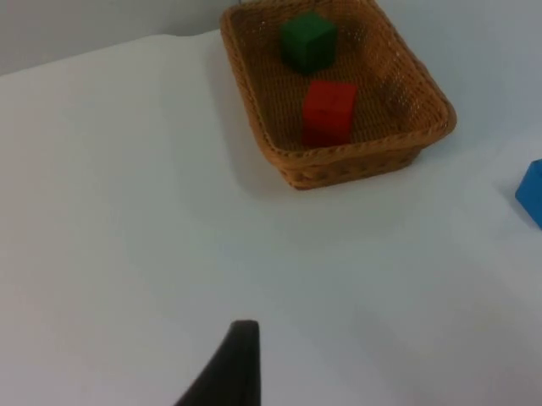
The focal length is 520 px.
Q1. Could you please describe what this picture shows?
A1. A brown wicker basket holding a green block and a red block sits on a white surface, with part of a blue block at the right edge and a dark gripper tip at the bottom.

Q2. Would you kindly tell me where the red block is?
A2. The red block is inside the brown wicker basket, next to the green block.

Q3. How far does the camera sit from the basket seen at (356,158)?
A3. 493 millimeters

